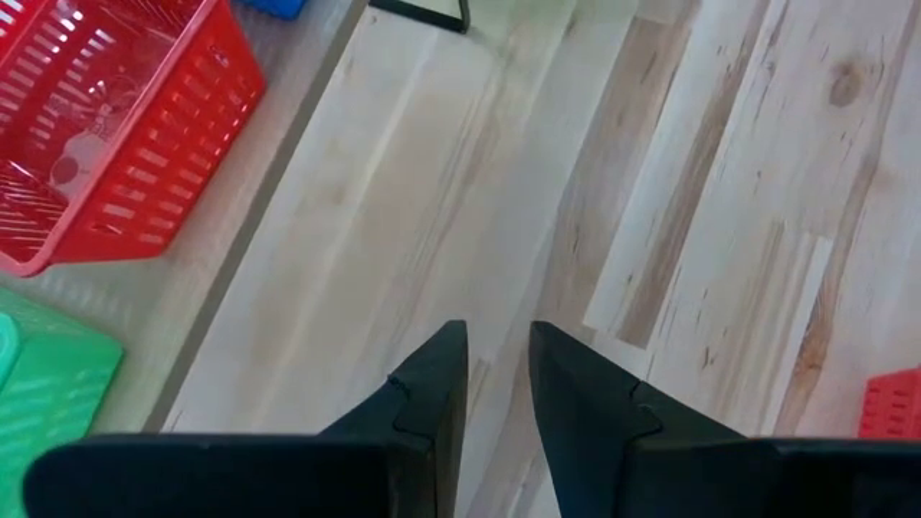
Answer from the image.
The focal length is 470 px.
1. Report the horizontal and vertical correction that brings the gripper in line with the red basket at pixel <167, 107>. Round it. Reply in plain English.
It needs 11 cm left and 5 cm up.
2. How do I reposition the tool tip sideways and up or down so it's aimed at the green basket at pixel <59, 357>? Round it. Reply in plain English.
14 cm left and 3 cm down in the gripper's own frame.
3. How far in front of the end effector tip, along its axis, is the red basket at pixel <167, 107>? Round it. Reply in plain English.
Approx. 6 cm.
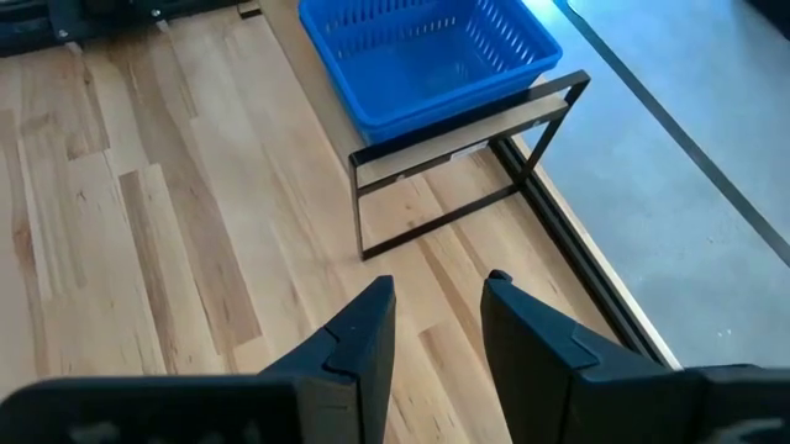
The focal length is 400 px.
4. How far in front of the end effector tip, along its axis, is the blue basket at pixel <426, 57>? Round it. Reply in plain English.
Approx. 28 cm.
